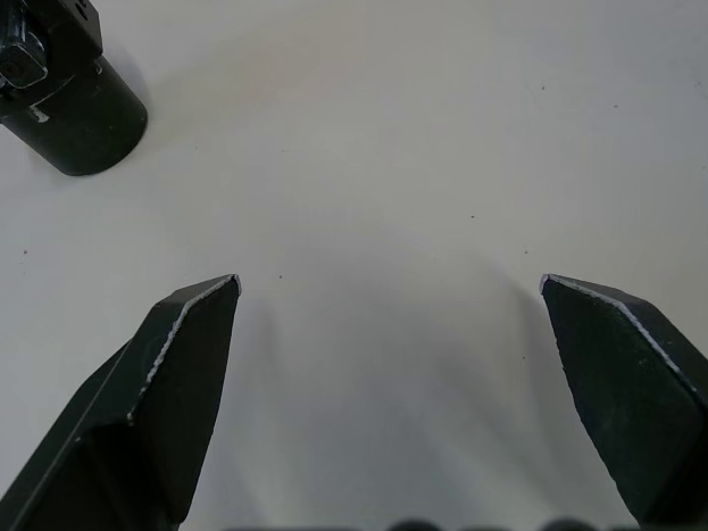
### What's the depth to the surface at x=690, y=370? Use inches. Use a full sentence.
Relative to the camera, the surface at x=690, y=370 sits at a depth of 2.5 in.

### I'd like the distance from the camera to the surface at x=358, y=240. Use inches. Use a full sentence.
The z-distance from the camera to the surface at x=358, y=240 is 5.7 in.

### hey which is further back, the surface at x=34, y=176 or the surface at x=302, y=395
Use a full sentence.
Between the surface at x=302, y=395 and the surface at x=34, y=176, the one that lies farther from the camera is the surface at x=34, y=176.

